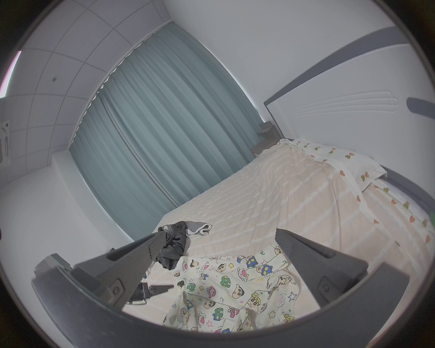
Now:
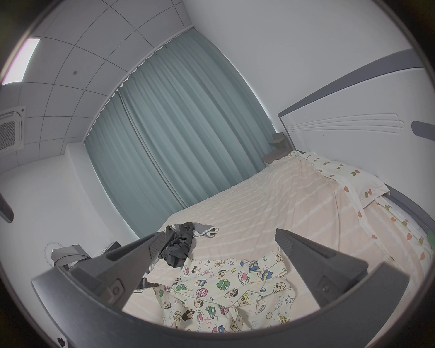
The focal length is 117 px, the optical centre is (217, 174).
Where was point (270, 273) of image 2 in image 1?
[270, 267]
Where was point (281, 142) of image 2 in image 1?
[269, 131]
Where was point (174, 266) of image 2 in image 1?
[169, 268]
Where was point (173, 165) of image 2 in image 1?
[161, 164]
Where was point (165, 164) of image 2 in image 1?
[153, 164]
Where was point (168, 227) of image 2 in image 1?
[160, 228]
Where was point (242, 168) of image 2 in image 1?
[231, 161]
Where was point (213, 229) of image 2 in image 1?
[206, 226]
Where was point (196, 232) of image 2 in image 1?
[189, 230]
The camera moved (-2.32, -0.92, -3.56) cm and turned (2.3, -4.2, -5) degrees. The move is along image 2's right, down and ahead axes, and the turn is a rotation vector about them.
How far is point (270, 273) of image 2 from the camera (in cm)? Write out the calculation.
Match in image 1: (270, 267)
Lens distortion: too large to triangulate
Estimated depth ≈ 29.3 cm
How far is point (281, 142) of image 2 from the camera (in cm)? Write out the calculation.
Match in image 1: (269, 131)
Lens distortion: too large to triangulate
Estimated depth ≈ 125.0 cm
